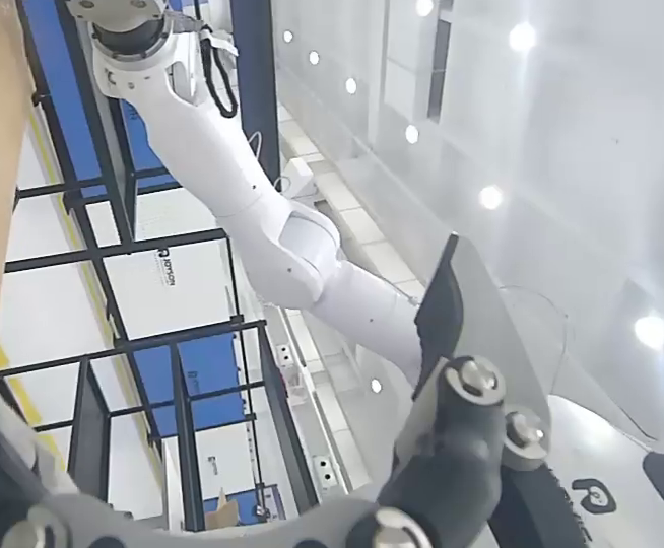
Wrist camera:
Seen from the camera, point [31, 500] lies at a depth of 0.06 m.
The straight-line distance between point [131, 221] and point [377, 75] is 4.97 m.
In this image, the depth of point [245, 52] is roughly 0.95 m.
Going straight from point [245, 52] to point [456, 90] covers 4.50 m.
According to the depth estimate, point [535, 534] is 0.08 m from the camera.
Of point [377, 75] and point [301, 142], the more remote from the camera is point [301, 142].
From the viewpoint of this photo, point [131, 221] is 1.02 m away.
